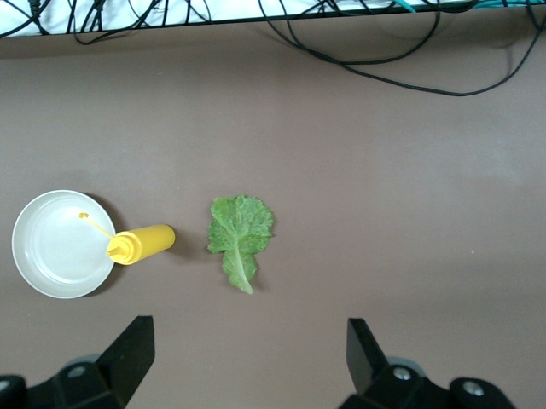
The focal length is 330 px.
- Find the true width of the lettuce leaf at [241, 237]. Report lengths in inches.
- That'd be about 4.1in.
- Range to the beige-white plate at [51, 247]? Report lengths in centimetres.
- I'd estimate 61.2cm.
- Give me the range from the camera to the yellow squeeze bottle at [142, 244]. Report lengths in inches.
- It's 18.7in away.
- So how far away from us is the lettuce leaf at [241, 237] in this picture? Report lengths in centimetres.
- I'd say 57.4cm.
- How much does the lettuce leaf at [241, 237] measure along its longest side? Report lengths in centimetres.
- Somewhere around 15.8cm.
